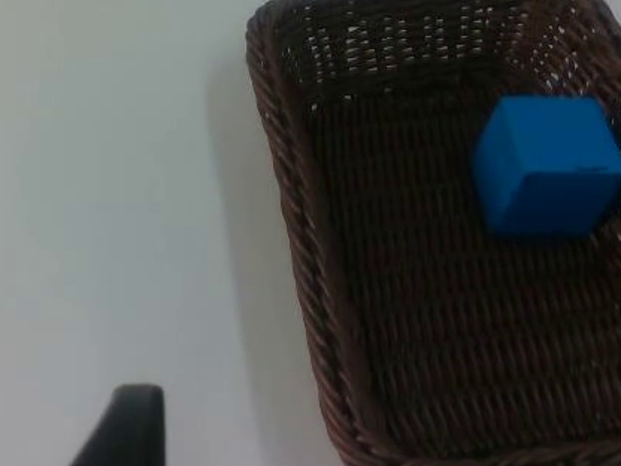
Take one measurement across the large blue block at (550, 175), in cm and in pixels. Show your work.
Real span ≈ 6.9 cm
Endpoints: (550, 96), (550, 236)
Span in the image = 236 - 96 = 140 px
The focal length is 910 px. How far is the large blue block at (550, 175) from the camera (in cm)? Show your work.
Depth = focal length × real span / span in the image = 910 × 6.9 / 140 = 44.9 cm
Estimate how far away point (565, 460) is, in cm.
33.7
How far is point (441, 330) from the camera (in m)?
0.43
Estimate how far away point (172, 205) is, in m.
0.50
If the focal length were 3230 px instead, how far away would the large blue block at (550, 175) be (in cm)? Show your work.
Depth = focal length × real span / span in the image = 3230 × 6.9 / 140 = 159.2 cm
